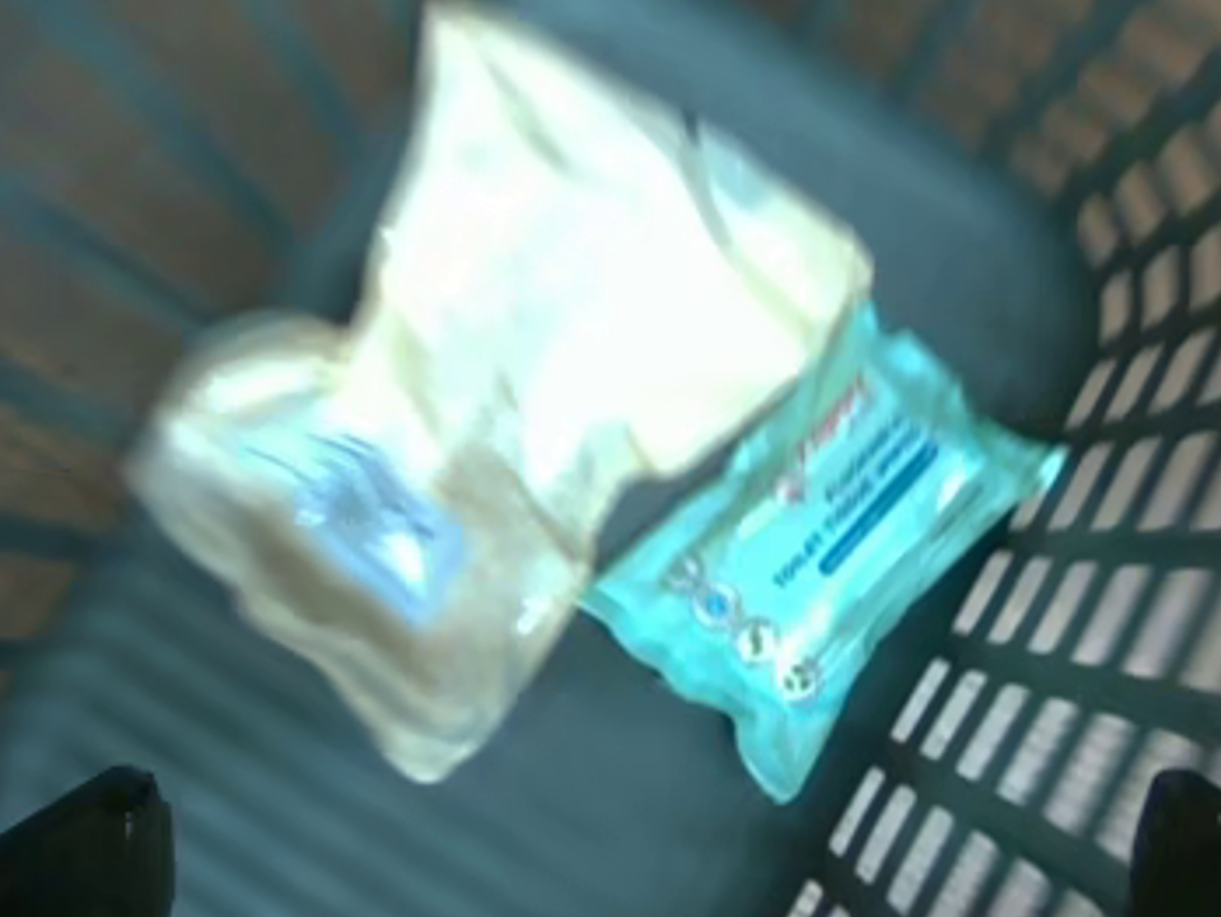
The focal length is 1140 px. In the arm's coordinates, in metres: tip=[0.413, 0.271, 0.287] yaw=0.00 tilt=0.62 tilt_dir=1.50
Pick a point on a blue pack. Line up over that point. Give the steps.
Blue pack: at (757, 596)
Going straight down, the gripper lands at: (582, 676)
Offset right in the picture ≈ 0.049 m
Offset up in the picture ≈ 0.024 m
Picture right, in the arm's axes = (cos(yaw), sin(yaw)) = (cos(0.00), sin(0.00)) = (1.000, 0.000)
Picture up, in the arm's axes = (-sin(yaw), cos(yaw)) = (0.000, 1.000)
Move = offset right × picture right + offset up × picture up = 0.049 × (1.000, 0.000) + 0.024 × (0.000, 1.000) = (0.049, 0.024) m
Target = tip + move = (0.413, 0.271) + (0.049, 0.024) = (0.462, 0.295) m
Distance to move = √(0.049² + 0.024²) = 0.055 m
Lined up before moving (within 0.02 m)? 0.055 ≥ 0.02, so no
